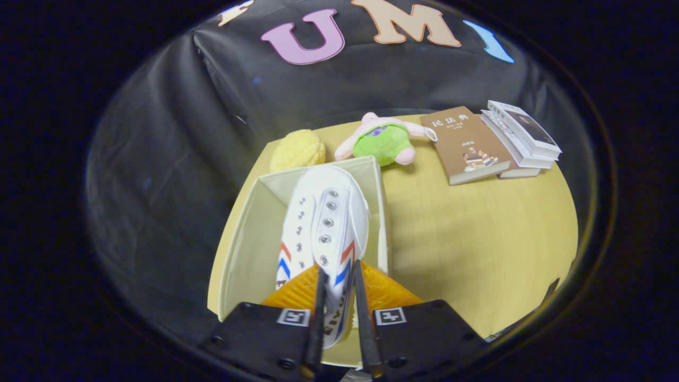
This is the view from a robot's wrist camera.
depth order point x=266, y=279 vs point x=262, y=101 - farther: point x=262, y=101
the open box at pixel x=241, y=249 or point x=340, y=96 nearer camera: open box at pixel x=241, y=249
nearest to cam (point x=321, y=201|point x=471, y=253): point x=321, y=201
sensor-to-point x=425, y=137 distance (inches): 16.1
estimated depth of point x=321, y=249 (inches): 5.4
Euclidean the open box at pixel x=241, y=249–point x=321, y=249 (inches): 6.1
